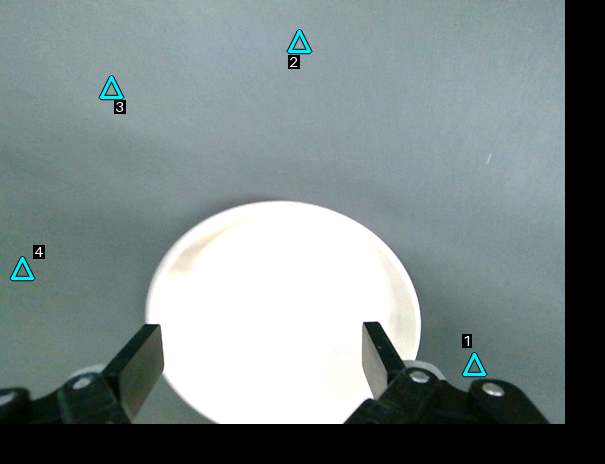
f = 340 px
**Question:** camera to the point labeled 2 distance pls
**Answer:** Approximately 21.9 cm.

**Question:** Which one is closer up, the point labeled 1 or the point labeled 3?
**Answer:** the point labeled 3

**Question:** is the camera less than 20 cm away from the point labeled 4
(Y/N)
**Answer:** N

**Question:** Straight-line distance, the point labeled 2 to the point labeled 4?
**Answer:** Close to 27.8 cm.

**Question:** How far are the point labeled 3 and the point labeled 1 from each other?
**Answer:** I get 34.7 cm.

